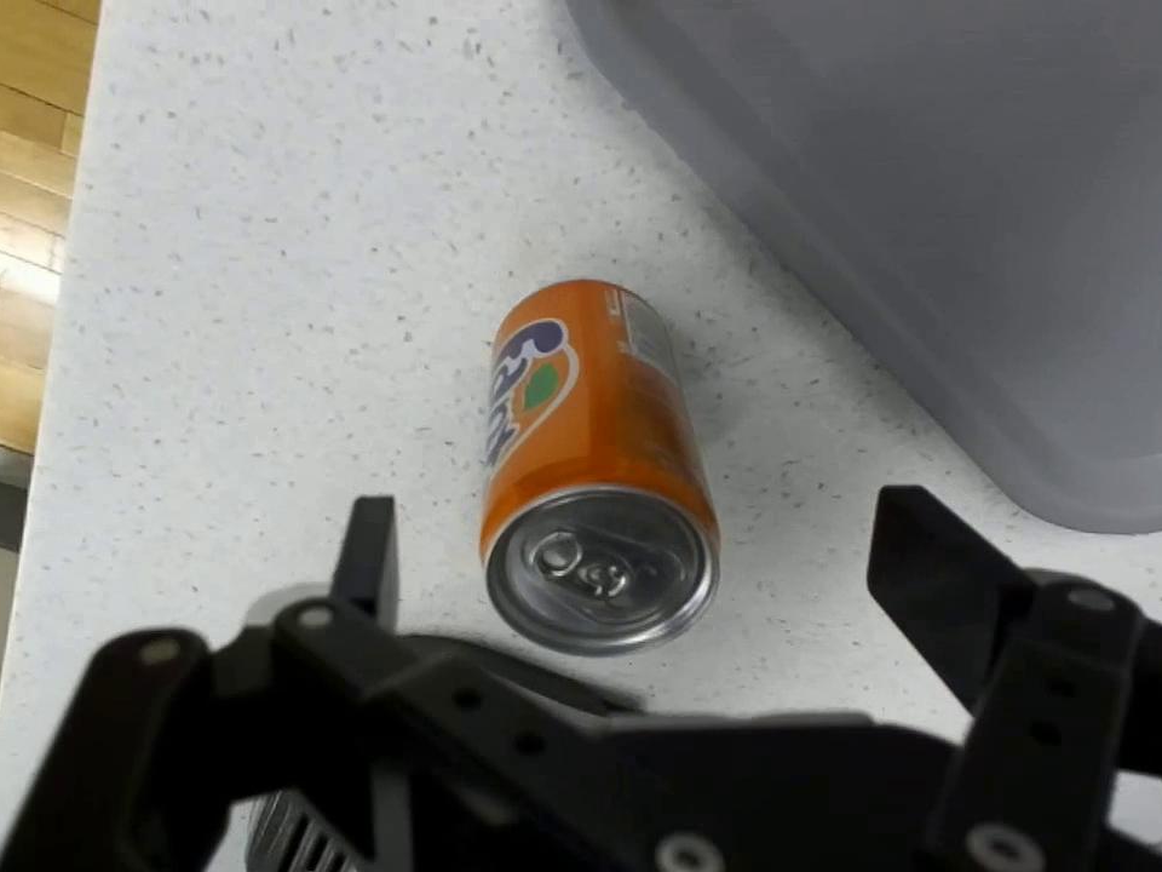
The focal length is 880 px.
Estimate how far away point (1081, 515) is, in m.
0.293
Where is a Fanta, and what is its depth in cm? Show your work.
Position in the image: (600, 442)
Opposite edges: (486, 492), (695, 444)
Apparent size = sqrt((695 - 486)^2 + (492 - 444)^2) = 214 px
Physical size ≈ 5.3 cm
Distance from the camera = focal length * physical size / apparent size = 880 * 5.3 / 214 = 21.8 cm
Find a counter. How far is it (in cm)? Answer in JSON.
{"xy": [268, 304], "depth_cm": 28.5}
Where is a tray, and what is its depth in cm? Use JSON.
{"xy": [1041, 241], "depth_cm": 25.7}
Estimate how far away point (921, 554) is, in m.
0.143
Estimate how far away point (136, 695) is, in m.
0.097
